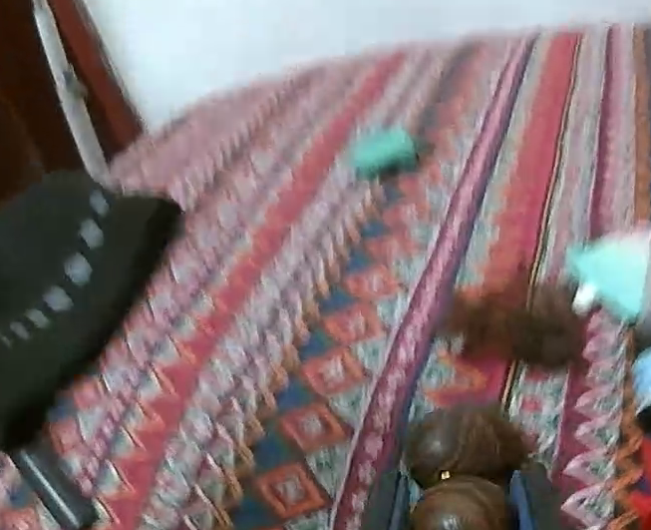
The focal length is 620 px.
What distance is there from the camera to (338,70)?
2.530 ft

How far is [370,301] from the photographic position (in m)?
0.400

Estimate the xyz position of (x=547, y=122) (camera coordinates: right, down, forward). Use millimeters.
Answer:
(186, -126, 495)

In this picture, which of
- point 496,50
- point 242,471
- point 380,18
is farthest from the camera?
point 380,18

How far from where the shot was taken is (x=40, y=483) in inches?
14.55

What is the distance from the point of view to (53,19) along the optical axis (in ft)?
3.037

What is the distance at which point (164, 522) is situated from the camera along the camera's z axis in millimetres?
326

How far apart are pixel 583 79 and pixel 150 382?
467 millimetres

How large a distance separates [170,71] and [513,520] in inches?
40.66

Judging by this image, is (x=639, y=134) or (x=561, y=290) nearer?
(x=561, y=290)

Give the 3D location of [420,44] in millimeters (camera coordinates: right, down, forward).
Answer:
(111, -285, 751)

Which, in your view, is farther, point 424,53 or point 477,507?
point 424,53

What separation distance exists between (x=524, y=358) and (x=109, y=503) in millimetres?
271

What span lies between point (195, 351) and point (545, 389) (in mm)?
248

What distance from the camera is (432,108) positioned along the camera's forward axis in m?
0.589

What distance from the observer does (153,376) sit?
0.432m

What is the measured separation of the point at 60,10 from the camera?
0.956 metres

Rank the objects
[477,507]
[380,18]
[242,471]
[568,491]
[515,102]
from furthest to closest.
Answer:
1. [380,18]
2. [515,102]
3. [242,471]
4. [568,491]
5. [477,507]

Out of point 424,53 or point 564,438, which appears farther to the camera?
point 424,53

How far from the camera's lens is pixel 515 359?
0.318 metres

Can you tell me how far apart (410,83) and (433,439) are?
0.592 meters

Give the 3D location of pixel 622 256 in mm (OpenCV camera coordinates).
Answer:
(174, -8, 333)

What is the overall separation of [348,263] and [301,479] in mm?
175
